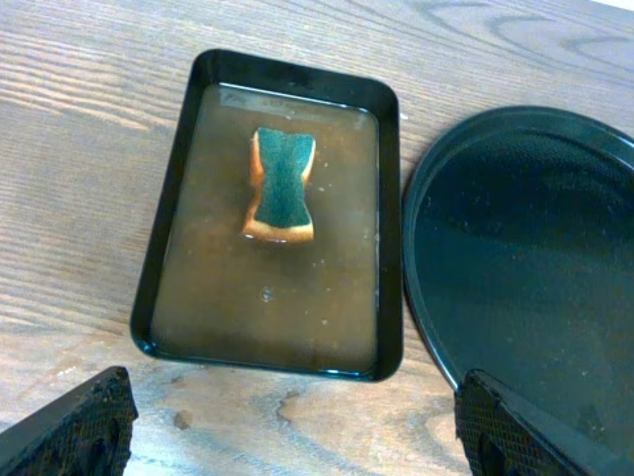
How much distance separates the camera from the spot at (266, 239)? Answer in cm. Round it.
35 cm

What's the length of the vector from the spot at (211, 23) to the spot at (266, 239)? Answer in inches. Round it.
10 in

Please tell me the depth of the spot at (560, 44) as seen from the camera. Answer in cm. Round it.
54 cm

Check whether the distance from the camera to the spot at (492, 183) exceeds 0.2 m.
Yep

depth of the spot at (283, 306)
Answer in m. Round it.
0.33 m

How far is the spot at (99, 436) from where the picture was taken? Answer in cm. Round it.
8 cm

